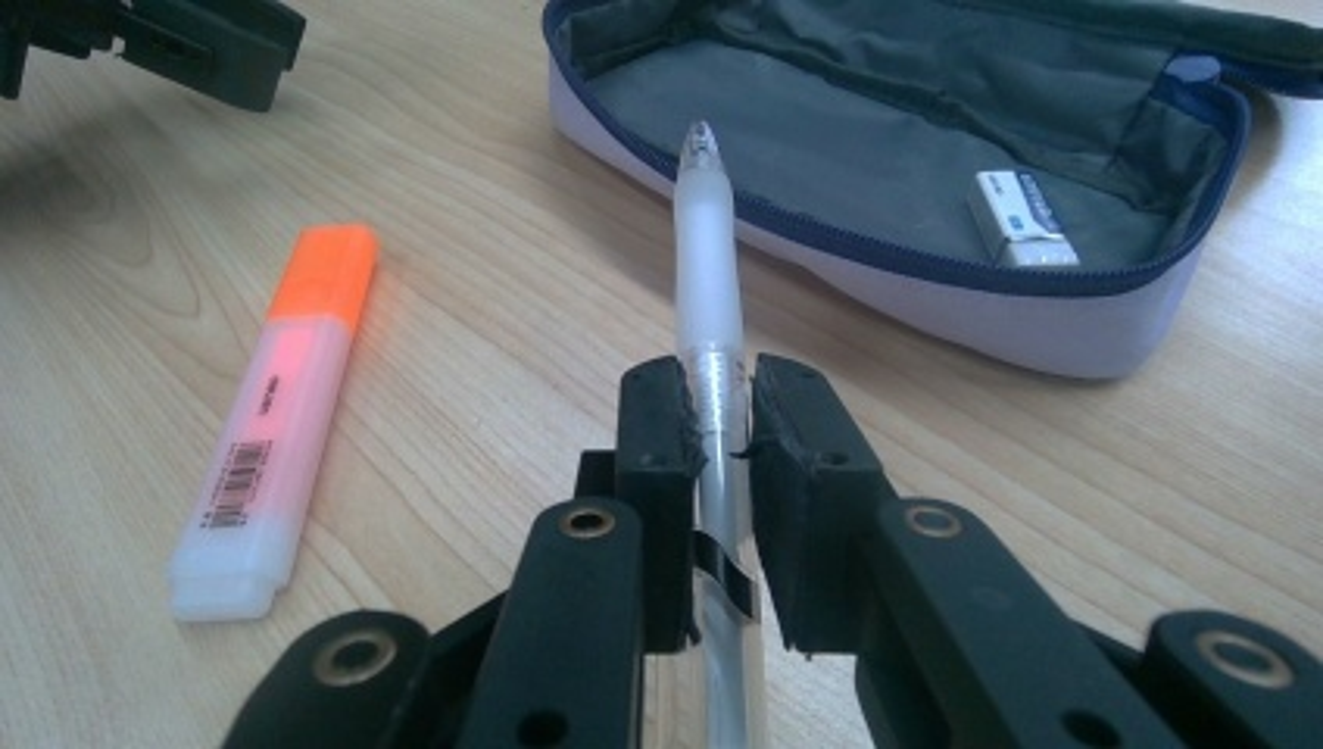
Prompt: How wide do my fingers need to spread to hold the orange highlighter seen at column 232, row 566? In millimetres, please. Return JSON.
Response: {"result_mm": 25}

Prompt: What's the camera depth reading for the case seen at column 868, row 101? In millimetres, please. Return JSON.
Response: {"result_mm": 259}

